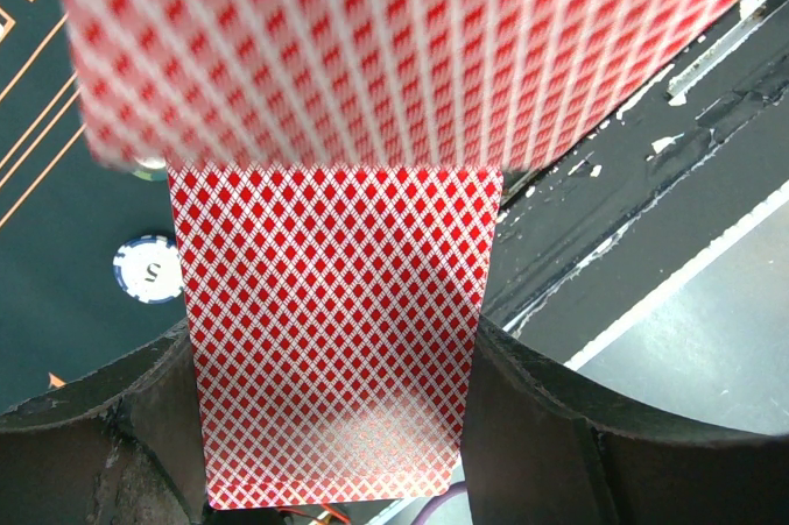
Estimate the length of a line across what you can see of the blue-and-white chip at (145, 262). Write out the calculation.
True size ≈ 4.0 cm
Edge pixels: (142, 237), (152, 303)
Size in the image = √((152 - 142)² + (303 - 237)²) = 67 px
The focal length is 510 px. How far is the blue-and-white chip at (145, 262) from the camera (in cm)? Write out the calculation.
Depth = focal length · true size / size in the image = 510 · 4.0 / 67 = 30.4 cm
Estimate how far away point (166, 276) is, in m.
0.293
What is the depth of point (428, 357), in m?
0.113
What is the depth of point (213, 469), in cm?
12.0
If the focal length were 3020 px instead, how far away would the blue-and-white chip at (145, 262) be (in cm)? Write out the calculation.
Depth = focal length · true size / size in the image = 3020 · 4.0 / 67 = 180.3 cm
